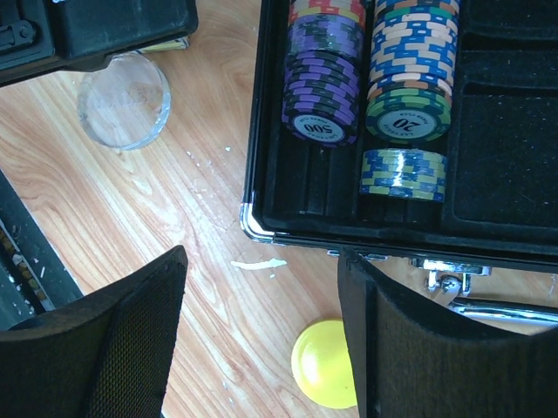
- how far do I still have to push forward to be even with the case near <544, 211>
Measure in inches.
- 1.6 inches
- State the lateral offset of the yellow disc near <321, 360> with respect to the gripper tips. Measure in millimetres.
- right: 31 millimetres
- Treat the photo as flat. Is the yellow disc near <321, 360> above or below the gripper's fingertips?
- below
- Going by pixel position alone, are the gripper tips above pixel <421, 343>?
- yes
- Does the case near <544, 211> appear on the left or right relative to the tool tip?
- right
